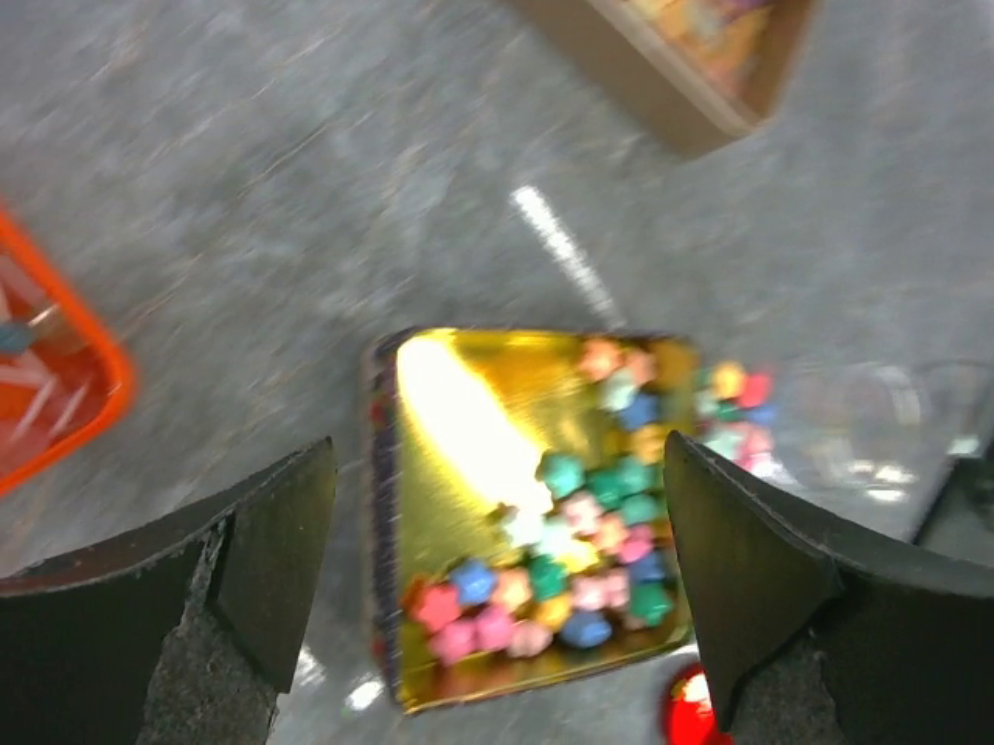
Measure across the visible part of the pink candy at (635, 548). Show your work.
True span ≈ 2.3 cm
Endpoints: (629, 562), (647, 525)
Span in pixels = √((647 − 629)² + (562 − 525)²) = 41 px
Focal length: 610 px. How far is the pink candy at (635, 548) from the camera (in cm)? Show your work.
Distance from the camera = focal length × true span / span in pixels = 610 × 2.3 / 41 = 34.2 cm
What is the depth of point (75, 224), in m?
0.251
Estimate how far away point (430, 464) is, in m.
0.313
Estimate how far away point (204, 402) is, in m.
0.271
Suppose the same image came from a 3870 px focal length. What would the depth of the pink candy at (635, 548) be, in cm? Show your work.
Distance from the camera = focal length × true span / span in pixels = 3870 × 2.3 / 41 = 217.1 cm
